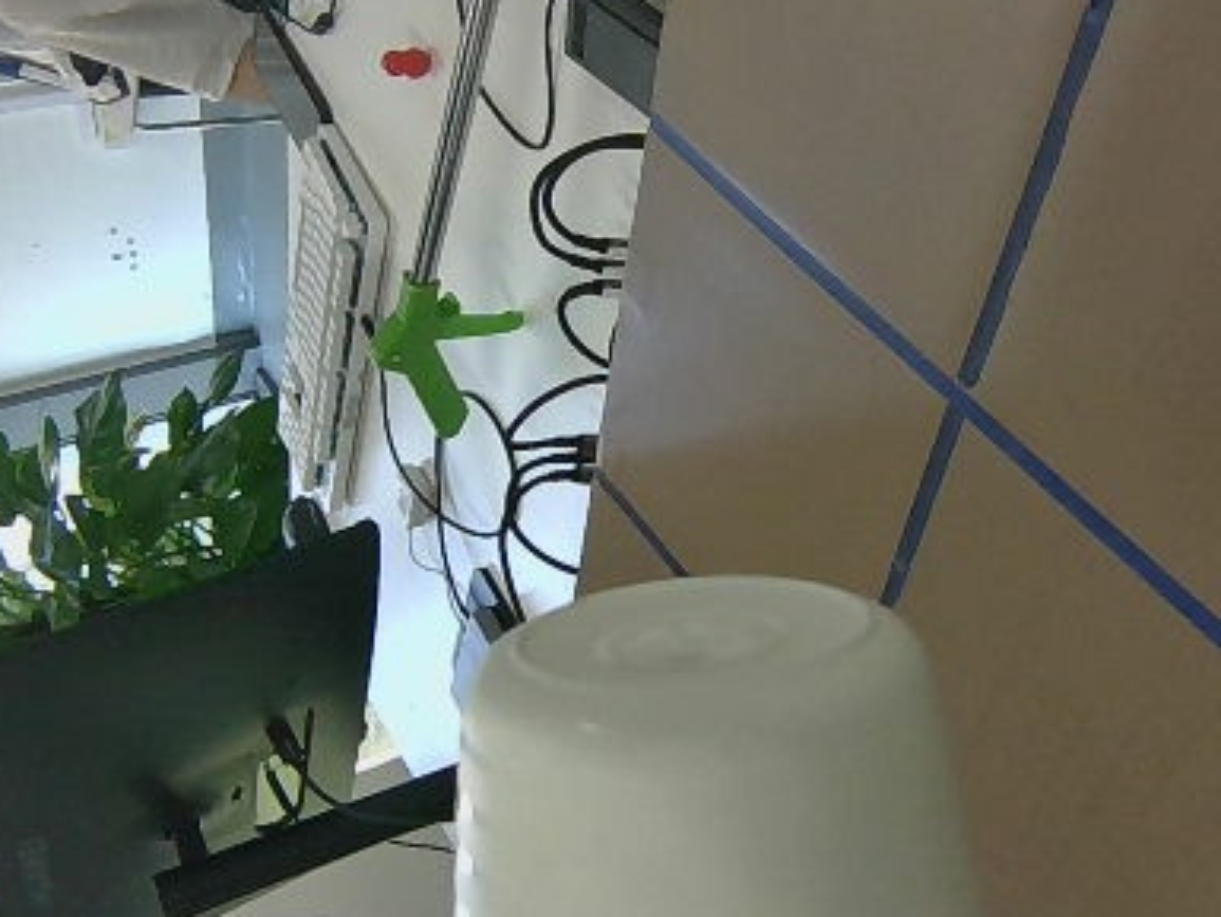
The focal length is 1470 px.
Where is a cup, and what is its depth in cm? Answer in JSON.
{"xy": [711, 899], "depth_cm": 15.2}
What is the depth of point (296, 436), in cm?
156.1
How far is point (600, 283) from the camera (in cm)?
89.4
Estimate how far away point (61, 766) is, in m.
1.03
